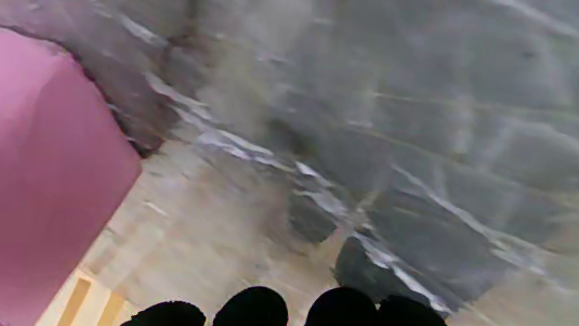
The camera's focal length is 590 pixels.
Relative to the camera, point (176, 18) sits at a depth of 4 inches.
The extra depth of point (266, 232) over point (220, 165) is 1 inch.
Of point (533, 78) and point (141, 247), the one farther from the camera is point (141, 247).
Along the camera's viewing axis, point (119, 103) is 6 inches out.
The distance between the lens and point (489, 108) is 4 inches.
